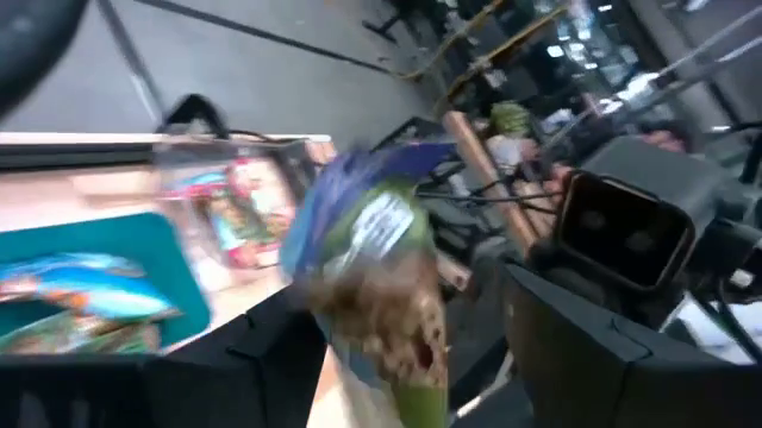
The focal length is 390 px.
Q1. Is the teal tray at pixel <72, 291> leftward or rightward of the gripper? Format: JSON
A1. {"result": "left"}

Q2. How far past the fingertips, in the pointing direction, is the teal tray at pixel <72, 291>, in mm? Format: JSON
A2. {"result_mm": 167}

